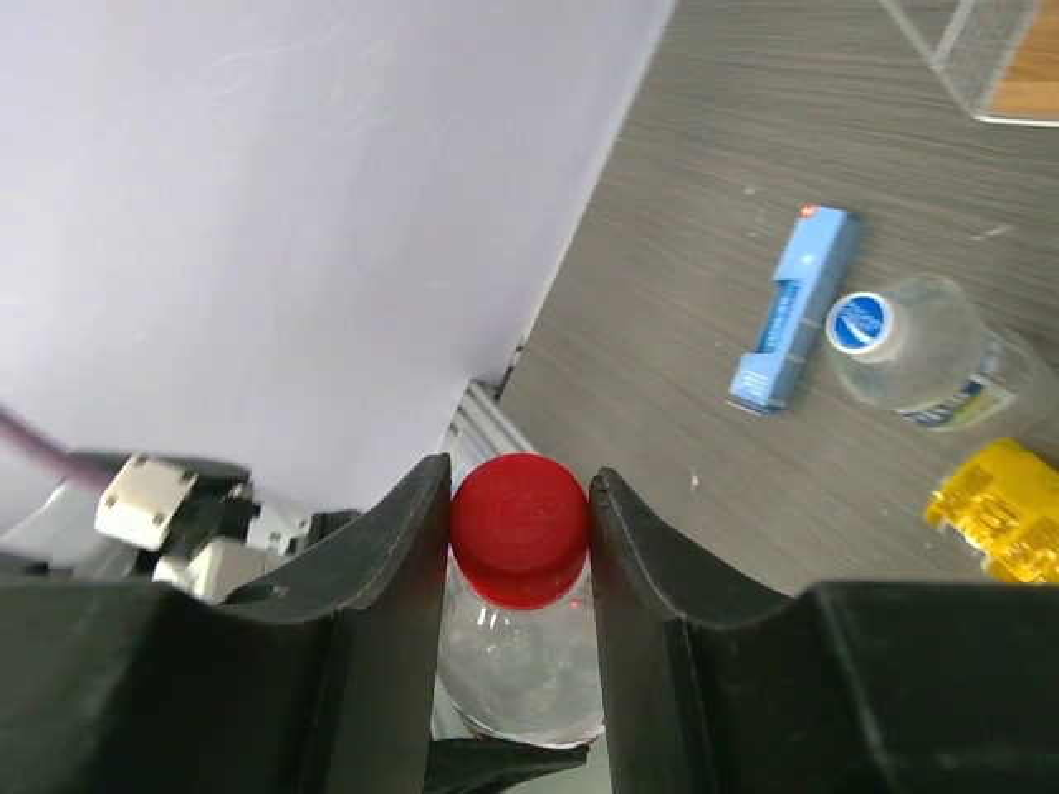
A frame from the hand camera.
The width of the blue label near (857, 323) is 2.2 cm.
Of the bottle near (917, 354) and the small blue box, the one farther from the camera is the small blue box.
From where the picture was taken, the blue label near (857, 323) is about 29.2 cm away.
